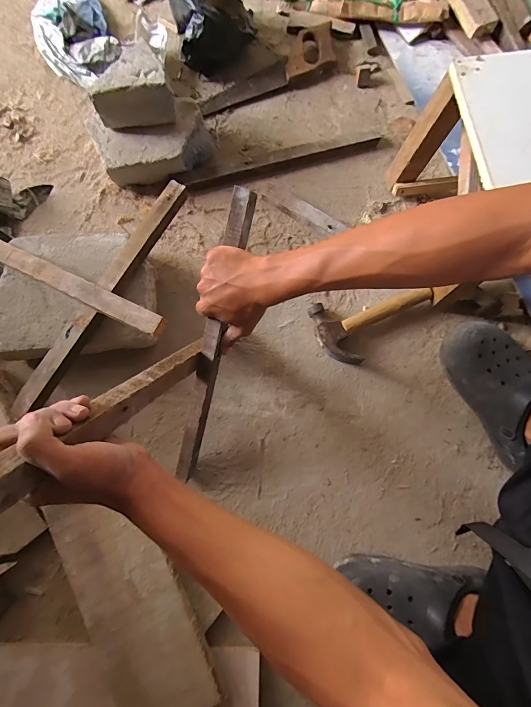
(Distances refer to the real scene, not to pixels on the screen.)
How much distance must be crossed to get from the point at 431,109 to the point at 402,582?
28.17 inches

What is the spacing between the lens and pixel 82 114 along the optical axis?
691mm

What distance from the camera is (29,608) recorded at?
20.50 inches

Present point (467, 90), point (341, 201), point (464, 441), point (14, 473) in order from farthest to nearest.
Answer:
point (341, 201)
point (464, 441)
point (467, 90)
point (14, 473)

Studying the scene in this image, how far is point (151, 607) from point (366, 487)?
37.5 cm

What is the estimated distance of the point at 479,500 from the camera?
1.827 ft

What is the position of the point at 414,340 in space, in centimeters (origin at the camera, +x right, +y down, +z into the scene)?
(27.0, -2.3, 61.1)

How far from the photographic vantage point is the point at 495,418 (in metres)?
0.534

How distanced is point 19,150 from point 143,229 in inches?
15.05

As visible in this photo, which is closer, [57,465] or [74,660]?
[57,465]

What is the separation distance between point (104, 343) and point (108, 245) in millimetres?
167

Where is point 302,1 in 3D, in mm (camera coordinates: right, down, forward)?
(78, -748, 716)

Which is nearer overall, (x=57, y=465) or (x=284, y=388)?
(x=57, y=465)

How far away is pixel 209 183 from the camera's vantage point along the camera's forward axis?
648mm

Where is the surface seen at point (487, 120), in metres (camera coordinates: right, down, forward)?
(0.288, -0.302, 0.437)

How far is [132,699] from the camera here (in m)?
0.467

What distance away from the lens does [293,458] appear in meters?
0.573

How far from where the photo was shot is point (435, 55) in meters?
0.713

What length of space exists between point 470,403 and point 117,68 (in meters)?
0.805

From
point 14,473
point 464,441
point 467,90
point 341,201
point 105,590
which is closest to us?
point 14,473

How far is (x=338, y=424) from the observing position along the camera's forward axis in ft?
1.903

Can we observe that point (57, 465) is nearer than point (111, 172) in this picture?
Yes

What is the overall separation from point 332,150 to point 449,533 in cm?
72.2
